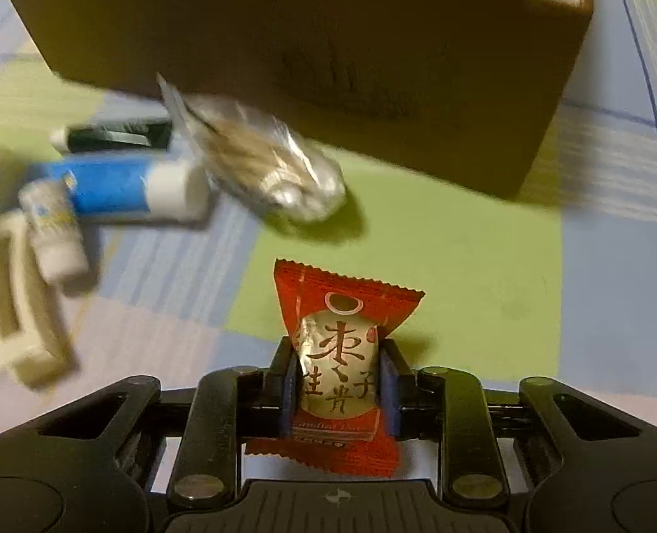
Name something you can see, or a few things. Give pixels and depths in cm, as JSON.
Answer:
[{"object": "red candy packet", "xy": [339, 362], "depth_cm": 12.5}, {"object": "swab bag", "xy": [269, 172], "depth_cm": 20.2}, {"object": "box", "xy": [314, 52], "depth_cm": 18.8}]

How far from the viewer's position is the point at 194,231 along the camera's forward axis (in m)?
0.230

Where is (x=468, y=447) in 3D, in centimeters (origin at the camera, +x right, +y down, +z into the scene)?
(2.2, 2.9, 6.9)

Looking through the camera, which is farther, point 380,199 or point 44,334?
point 380,199

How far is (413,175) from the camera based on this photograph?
23.5 centimetres

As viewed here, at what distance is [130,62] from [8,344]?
0.575 feet

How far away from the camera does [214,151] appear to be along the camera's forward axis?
204 mm

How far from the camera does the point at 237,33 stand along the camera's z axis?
19.5 centimetres

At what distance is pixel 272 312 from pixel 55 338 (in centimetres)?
10.9

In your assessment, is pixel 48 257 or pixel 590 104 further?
pixel 590 104

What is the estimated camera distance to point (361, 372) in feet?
0.408

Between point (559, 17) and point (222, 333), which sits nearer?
point (559, 17)

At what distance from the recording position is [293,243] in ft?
0.732

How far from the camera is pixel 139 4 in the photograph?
0.198m

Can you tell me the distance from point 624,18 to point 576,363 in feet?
0.964

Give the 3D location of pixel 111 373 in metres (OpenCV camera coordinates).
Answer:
(-0.099, 0.050, 0.198)

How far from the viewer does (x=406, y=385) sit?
102mm

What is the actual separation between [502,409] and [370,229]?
5.77 inches
